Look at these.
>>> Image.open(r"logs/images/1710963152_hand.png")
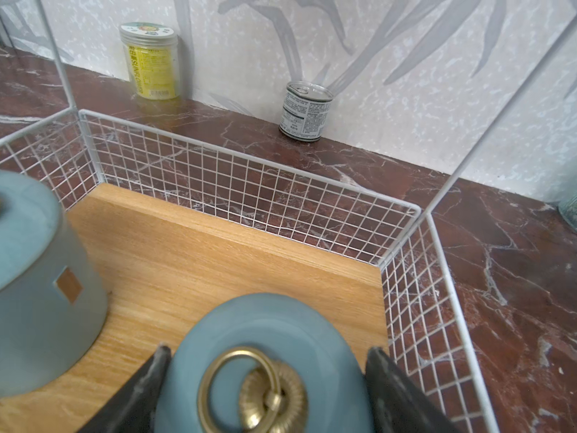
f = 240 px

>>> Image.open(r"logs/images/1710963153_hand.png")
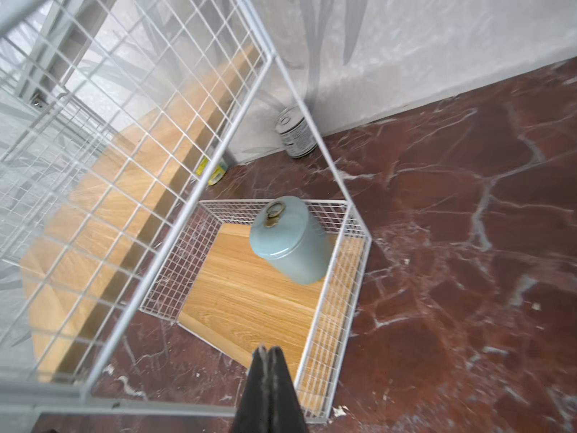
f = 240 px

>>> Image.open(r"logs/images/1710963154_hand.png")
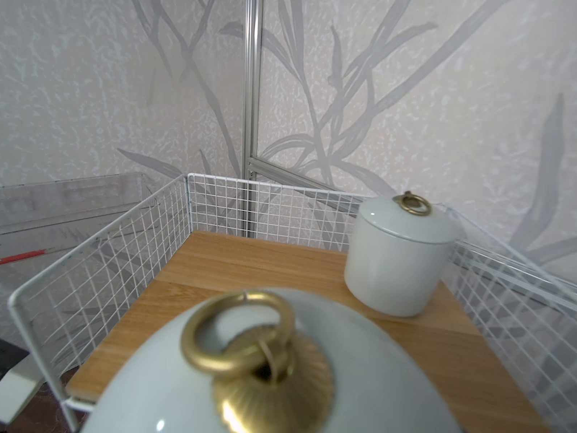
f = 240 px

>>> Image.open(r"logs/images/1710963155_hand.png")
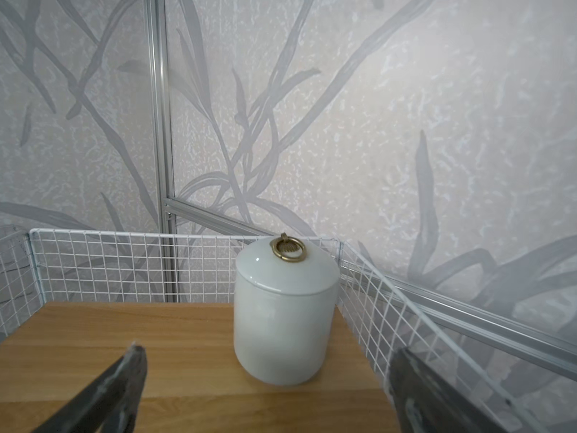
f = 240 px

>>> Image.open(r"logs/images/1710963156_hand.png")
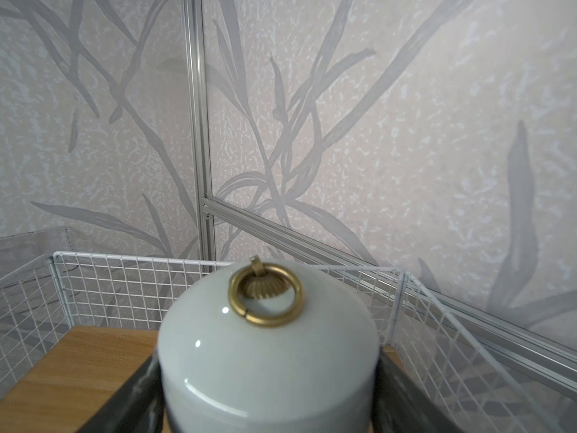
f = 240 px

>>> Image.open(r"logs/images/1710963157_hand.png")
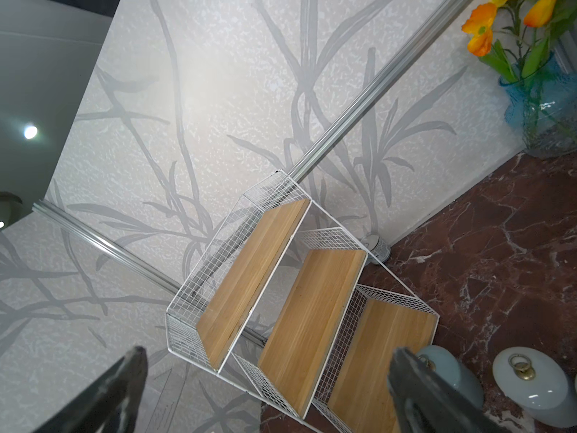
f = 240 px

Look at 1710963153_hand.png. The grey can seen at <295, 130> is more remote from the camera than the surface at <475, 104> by 4 inches.
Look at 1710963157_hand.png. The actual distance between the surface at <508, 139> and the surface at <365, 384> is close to 27 inches.
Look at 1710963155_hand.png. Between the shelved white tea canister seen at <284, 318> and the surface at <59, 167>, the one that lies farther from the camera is the surface at <59, 167>.
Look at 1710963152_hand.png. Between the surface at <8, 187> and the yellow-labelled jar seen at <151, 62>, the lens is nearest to the surface at <8, 187>.
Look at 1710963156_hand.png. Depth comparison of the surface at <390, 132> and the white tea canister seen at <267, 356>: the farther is the surface at <390, 132>.
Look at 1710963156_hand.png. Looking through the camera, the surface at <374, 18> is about 12 inches away.
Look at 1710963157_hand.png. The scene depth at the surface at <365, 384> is 24 inches.
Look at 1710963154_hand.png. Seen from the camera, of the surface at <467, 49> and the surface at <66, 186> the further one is the surface at <66, 186>.
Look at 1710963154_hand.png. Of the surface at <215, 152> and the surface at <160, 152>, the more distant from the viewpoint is the surface at <215, 152>.
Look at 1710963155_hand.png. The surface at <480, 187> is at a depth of 13 inches.
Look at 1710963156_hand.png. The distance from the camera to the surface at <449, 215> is 12 inches.
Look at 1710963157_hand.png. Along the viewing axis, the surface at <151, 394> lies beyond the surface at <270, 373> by 6 inches.
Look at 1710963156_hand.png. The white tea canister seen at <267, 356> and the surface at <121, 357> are 8 inches apart.
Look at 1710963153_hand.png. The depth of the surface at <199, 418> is 13 inches.
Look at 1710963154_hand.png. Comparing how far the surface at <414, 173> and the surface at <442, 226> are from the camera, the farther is the surface at <414, 173>.
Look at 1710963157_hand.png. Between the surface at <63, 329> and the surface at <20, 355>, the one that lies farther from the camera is the surface at <63, 329>.
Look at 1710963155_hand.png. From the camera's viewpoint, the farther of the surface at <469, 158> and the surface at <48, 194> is the surface at <48, 194>.
